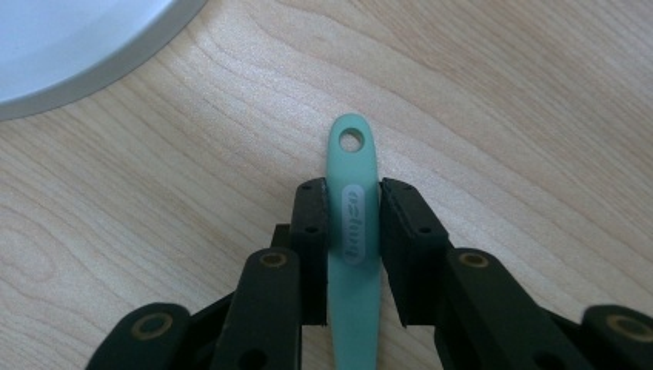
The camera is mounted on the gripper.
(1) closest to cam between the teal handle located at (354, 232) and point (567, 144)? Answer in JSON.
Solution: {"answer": "teal handle located at (354, 232)"}
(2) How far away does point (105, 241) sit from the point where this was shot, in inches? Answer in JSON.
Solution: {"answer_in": 4.4}
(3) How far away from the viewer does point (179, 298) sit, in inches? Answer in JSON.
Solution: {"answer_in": 4.4}
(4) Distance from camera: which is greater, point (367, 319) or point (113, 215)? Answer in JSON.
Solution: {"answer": "point (113, 215)"}
